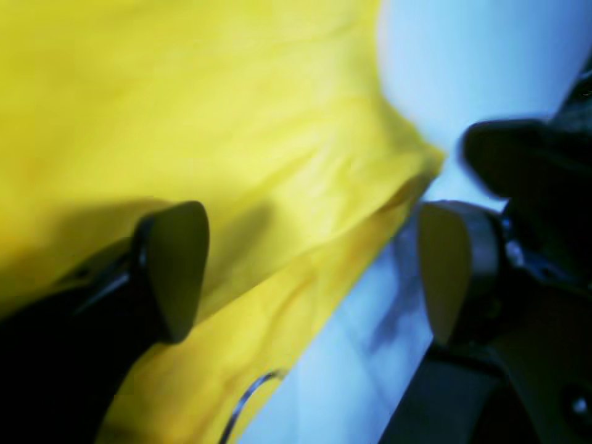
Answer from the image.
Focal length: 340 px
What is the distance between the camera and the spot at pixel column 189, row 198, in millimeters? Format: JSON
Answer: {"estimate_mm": 131}
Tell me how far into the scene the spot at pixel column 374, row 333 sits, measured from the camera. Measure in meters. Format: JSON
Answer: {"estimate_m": 0.196}
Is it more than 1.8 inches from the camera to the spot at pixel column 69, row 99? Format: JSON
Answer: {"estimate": true}
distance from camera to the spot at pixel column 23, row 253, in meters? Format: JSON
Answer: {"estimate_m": 0.103}
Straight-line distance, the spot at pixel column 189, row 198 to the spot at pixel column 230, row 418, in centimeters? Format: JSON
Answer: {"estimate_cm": 9.3}
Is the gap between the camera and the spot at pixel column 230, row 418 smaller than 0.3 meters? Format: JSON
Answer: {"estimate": true}
